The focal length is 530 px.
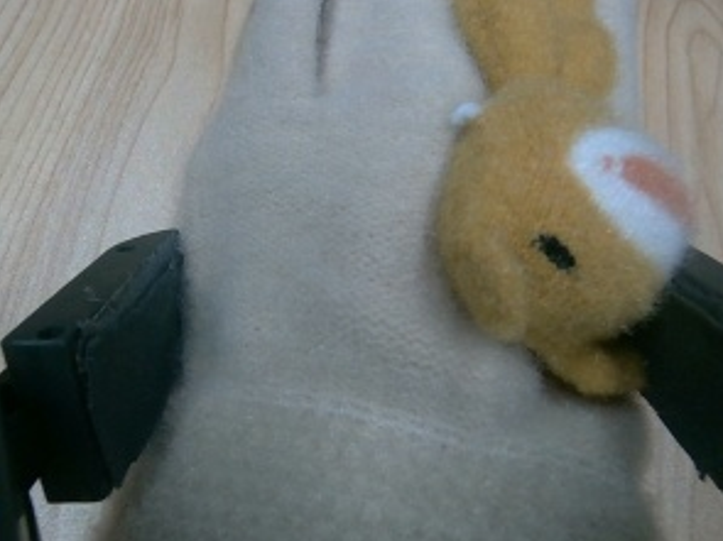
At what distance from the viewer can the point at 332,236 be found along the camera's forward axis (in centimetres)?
8.5

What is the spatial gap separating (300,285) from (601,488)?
5.3 cm

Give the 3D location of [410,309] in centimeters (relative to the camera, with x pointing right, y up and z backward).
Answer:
(0.7, -0.6, -7.7)

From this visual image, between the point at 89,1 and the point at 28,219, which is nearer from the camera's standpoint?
the point at 28,219

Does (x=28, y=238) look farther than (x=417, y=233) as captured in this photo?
Yes

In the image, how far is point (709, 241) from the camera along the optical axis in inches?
4.84

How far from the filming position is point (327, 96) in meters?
0.099

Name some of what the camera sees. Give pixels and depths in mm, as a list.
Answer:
- plush glove [381, 346]: 76 mm

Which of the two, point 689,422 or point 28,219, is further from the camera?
point 28,219

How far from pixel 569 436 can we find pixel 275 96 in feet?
0.262

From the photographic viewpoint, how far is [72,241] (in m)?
0.115

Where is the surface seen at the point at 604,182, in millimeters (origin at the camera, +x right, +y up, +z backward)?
(32, 12, -71)

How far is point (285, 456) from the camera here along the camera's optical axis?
0.070 meters

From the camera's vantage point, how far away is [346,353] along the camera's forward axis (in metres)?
0.076

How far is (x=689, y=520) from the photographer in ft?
0.326

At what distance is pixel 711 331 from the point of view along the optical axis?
0.224 feet

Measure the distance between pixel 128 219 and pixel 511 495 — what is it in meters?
0.095
